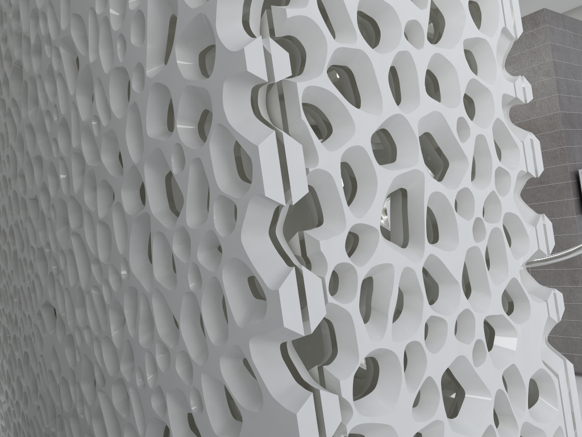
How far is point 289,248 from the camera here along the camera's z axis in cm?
118

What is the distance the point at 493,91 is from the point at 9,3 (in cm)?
242

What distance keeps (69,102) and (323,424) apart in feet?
5.12

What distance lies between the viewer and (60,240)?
2.31 m

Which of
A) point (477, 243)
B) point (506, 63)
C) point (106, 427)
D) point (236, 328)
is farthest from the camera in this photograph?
point (506, 63)

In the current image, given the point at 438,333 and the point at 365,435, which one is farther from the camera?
the point at 438,333

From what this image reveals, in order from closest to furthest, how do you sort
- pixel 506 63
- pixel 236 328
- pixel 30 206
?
pixel 236 328 → pixel 30 206 → pixel 506 63

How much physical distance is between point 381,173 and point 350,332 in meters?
0.40

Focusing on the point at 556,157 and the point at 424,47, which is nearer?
the point at 424,47

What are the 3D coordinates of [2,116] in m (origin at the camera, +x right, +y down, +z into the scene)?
(-1.74, -0.62, 3.04)

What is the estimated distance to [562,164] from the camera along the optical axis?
3840 millimetres

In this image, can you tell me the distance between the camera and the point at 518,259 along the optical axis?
5.41 ft

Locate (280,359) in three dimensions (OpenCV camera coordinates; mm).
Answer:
(-24, 318, 1139)

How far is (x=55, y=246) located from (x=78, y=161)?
60 centimetres

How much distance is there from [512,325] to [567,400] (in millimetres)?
439

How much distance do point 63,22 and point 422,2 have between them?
1.36m

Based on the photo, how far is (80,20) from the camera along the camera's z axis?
1.86 meters

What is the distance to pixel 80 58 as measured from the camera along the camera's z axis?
1.83m

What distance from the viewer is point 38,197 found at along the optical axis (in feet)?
8.30

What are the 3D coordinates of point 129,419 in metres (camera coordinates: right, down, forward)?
(-0.59, 0.73, 1.83)

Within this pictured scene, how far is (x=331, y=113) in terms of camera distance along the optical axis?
1235 millimetres

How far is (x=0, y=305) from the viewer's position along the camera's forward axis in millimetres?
3788
